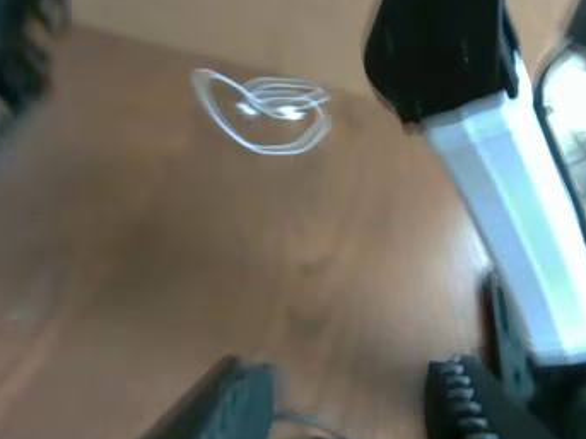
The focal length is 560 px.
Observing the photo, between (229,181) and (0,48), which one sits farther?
(229,181)

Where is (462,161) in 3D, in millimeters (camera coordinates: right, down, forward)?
(92, -32, 293)

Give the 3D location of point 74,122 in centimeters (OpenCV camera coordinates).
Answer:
(-27.4, -12.4, 72.6)

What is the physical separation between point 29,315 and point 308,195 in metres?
0.326

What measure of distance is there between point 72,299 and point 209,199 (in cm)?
19.1

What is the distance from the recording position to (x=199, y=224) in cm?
62.4

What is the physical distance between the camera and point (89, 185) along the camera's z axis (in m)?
0.644

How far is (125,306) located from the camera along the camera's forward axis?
1.743 ft

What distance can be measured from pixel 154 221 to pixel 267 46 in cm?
39.9

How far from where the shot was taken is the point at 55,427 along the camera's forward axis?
0.441m

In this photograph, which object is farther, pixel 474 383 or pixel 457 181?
pixel 457 181

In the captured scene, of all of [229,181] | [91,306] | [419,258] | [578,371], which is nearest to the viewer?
[578,371]

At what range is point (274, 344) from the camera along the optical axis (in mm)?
524

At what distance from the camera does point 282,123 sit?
80.2cm

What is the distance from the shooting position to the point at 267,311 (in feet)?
1.801

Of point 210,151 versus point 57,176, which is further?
point 210,151

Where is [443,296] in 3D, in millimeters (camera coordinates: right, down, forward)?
(165, 84, 599)

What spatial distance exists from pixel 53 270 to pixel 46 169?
0.155 m

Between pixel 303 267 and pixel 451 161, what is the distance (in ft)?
1.065

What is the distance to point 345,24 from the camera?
0.836 metres

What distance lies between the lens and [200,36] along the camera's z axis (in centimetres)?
89.3

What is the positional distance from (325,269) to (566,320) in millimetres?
294

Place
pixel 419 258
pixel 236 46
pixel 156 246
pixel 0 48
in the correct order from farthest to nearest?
pixel 236 46 → pixel 419 258 → pixel 156 246 → pixel 0 48
